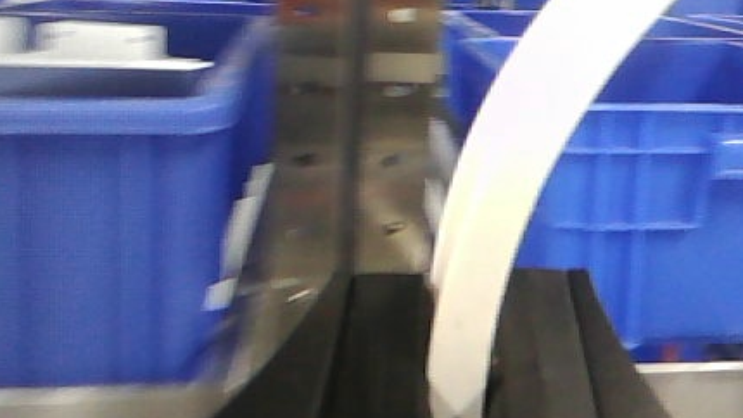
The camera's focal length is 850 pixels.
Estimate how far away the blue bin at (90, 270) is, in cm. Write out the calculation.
Physical span ≈ 17.0 cm
Endpoints: (90, 71), (90, 382)
Span in pixels = 382 - 71 = 311 px
Depth = focal length · physical span / span in pixels = 850 · 17.0 / 311 = 46.5 cm
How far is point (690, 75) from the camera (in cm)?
92.7
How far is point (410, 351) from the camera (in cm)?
9.8
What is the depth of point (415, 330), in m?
0.101
